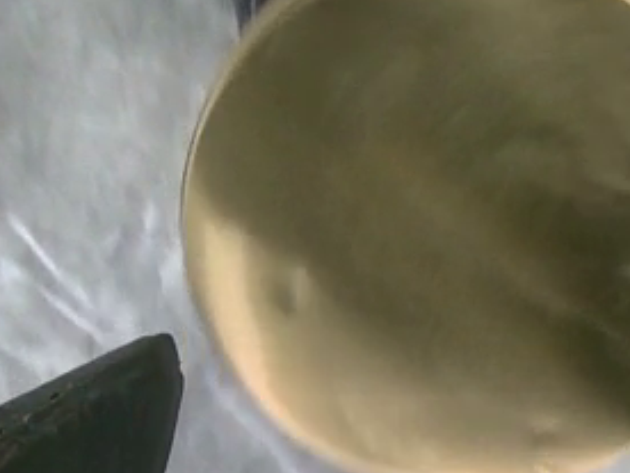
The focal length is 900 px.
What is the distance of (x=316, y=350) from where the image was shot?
0.425 feet

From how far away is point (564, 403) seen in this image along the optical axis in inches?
5.04

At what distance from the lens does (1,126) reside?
19.9 centimetres

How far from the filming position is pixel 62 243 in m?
0.208

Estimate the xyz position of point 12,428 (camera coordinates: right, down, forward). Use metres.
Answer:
(-0.034, 0.022, 0.110)

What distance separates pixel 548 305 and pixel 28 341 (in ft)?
0.453

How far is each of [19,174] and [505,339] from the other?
12.1 cm

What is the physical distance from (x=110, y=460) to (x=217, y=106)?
0.169 ft

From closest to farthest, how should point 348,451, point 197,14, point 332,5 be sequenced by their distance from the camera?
point 332,5 < point 348,451 < point 197,14

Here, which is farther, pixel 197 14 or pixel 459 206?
pixel 197 14

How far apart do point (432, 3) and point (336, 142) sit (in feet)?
0.071

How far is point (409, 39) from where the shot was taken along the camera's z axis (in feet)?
0.366

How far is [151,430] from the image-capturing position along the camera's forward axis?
0.147m

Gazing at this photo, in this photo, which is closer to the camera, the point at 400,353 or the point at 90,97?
the point at 400,353

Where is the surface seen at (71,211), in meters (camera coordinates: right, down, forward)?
(-0.052, -0.005, 0.205)

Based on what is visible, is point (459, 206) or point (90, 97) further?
point (90, 97)

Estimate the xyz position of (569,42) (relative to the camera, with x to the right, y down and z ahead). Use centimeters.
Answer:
(3.2, -2.4, 10.9)

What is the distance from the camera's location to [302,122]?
117 mm

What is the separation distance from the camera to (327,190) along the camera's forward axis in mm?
120

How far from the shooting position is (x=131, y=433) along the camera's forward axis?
13.8cm

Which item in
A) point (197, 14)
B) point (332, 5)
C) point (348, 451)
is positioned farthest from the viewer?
point (197, 14)

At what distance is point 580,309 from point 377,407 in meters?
0.033

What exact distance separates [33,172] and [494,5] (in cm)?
12.5
